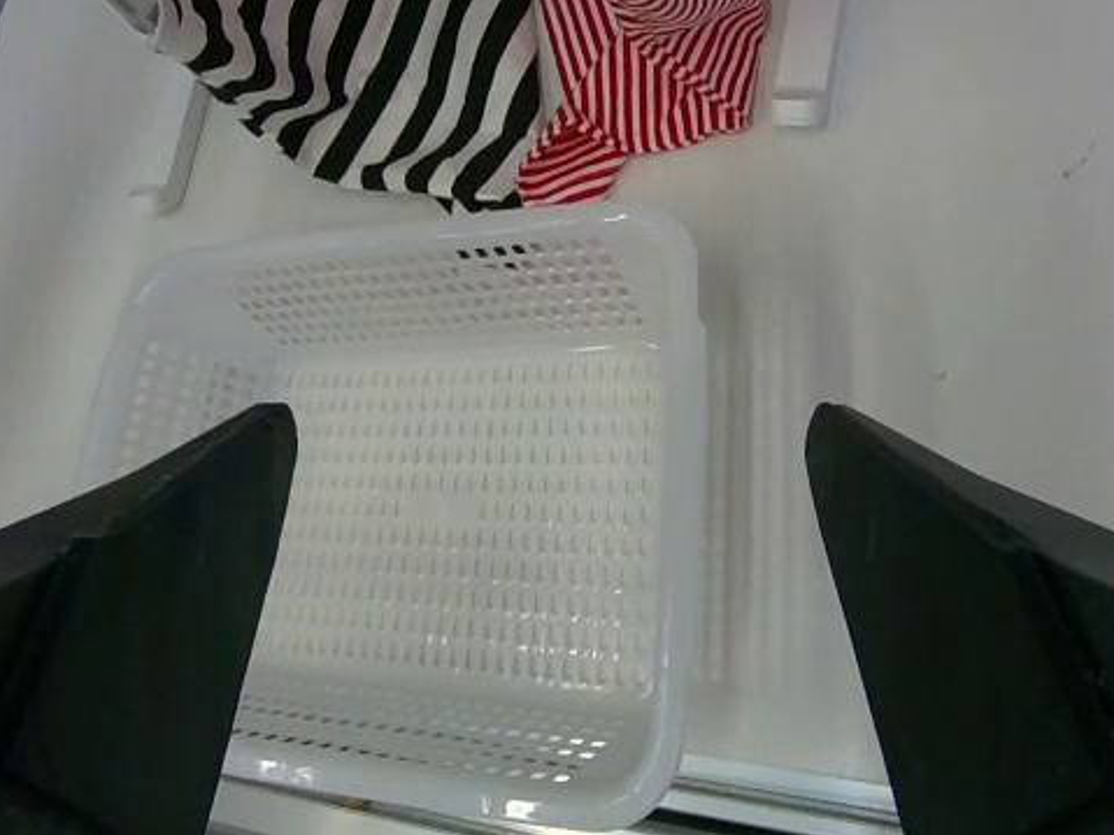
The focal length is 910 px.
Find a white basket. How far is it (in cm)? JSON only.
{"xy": [473, 645], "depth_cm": 49.1}
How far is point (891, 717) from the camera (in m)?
0.114
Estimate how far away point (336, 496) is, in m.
0.556
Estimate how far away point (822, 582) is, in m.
0.432
